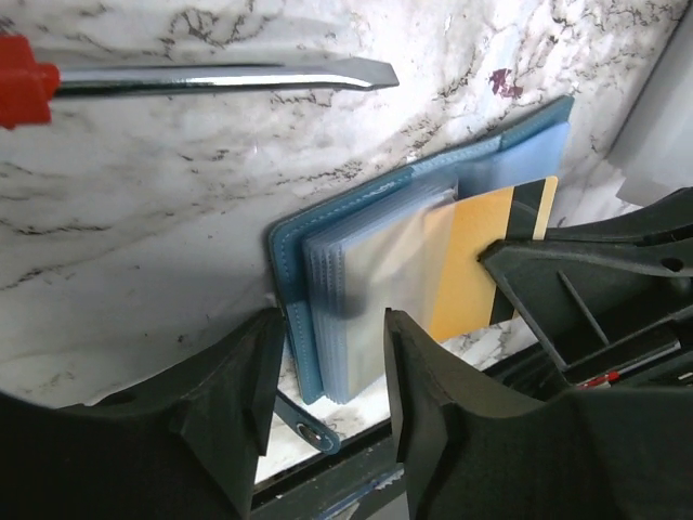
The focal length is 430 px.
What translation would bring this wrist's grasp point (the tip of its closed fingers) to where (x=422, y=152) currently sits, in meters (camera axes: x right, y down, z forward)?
(0.033, -0.060, 0.004)

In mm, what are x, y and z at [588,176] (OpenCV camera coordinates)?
(149, -56, 264)

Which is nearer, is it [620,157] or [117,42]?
[117,42]

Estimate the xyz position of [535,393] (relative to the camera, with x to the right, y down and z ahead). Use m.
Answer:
(0.208, 0.144, 0.474)

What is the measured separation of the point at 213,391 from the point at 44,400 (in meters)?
0.07

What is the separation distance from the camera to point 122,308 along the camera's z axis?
0.371 ft

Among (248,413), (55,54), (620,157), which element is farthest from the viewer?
(620,157)

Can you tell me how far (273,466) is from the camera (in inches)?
8.56

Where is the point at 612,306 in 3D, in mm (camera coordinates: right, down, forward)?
(123, 19, 197)

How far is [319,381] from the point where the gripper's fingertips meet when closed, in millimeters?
42

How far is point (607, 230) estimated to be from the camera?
19.1cm

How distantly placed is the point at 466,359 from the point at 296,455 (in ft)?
0.48

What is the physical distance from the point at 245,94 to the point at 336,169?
0.128 feet

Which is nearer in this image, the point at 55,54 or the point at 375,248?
the point at 55,54

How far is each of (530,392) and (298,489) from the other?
31.5 cm

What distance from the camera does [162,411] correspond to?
61mm

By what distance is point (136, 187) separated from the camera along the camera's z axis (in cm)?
9.8

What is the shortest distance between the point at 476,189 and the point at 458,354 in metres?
0.16

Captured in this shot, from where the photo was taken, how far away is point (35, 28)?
2.86 inches

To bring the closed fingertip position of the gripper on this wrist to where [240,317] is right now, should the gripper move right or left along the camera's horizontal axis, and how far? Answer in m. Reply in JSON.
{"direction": "left", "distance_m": 0.030}

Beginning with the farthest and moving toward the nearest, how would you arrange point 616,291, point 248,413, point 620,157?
point 620,157 > point 616,291 > point 248,413

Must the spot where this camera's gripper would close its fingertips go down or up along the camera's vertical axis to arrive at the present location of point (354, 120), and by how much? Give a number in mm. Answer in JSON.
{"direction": "up", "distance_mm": 62}

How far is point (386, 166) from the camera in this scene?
146 millimetres

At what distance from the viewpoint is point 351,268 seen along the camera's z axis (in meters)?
0.14

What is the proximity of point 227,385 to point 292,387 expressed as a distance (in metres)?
0.10

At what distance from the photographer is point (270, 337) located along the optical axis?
13.4 centimetres
